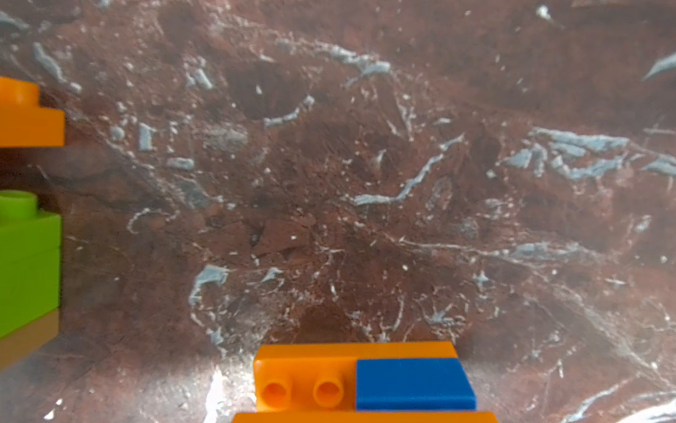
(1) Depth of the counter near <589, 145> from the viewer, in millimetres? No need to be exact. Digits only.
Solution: 109
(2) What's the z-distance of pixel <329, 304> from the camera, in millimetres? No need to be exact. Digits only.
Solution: 122
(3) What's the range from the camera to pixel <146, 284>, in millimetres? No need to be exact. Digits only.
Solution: 124
